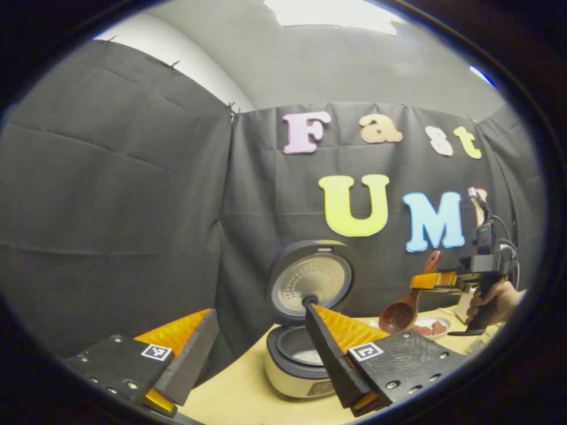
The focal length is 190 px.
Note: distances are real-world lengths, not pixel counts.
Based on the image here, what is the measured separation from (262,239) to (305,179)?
41.6 cm

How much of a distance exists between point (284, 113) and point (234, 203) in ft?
2.599

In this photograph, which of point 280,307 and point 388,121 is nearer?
point 280,307

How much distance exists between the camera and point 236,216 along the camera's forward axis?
3.227 ft

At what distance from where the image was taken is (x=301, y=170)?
0.994m

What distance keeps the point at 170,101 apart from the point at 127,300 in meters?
1.074

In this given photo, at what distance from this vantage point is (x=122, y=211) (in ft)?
1.614

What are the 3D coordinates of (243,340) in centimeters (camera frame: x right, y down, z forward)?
(-21.8, 88.8, 87.6)

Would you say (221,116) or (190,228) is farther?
(221,116)

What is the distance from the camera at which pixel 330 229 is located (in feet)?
2.832

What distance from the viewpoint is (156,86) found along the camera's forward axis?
0.578 meters

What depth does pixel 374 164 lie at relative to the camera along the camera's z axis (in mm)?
878

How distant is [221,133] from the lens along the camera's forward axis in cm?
109.0

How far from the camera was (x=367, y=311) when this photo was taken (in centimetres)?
73.9

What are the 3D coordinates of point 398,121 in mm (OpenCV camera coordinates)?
(733, -626, 876)

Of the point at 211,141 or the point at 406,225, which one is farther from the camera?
the point at 211,141

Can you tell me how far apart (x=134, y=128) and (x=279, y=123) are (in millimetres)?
885

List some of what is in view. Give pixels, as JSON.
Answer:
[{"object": "rice cooker", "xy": [298, 360]}, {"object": "table", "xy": [245, 389]}]
